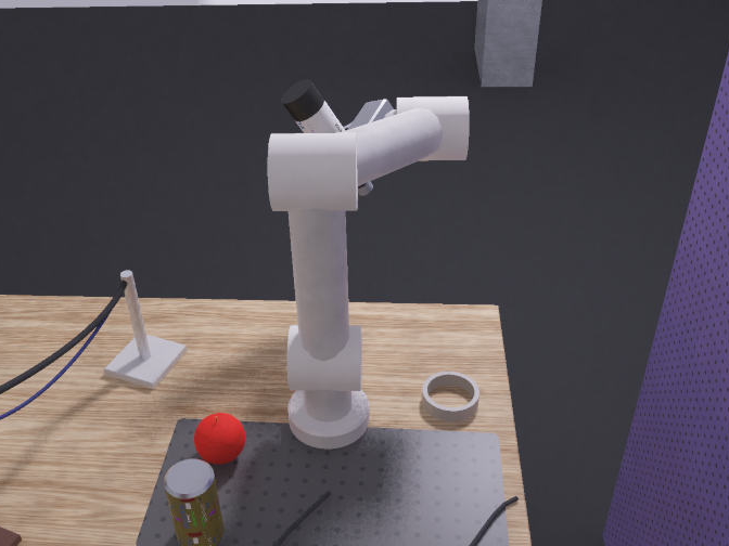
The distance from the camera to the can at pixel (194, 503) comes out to 1.03m.
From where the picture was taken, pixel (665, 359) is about 1.50m away.
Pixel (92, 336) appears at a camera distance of 1.24m.
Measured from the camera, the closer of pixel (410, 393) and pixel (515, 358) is pixel (410, 393).
